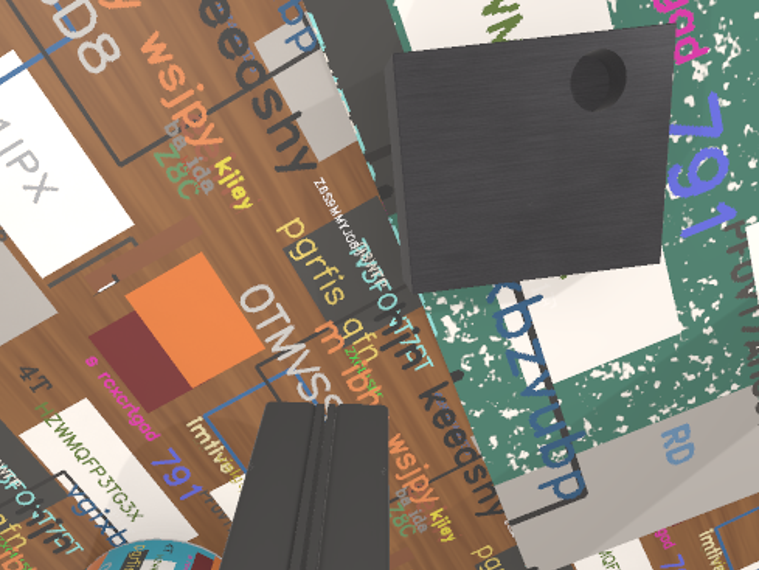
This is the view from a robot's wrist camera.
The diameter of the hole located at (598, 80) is 19 mm.
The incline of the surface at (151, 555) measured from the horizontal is 90°.
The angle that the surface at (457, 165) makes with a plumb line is 90°.
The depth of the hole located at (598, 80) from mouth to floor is 10 mm.
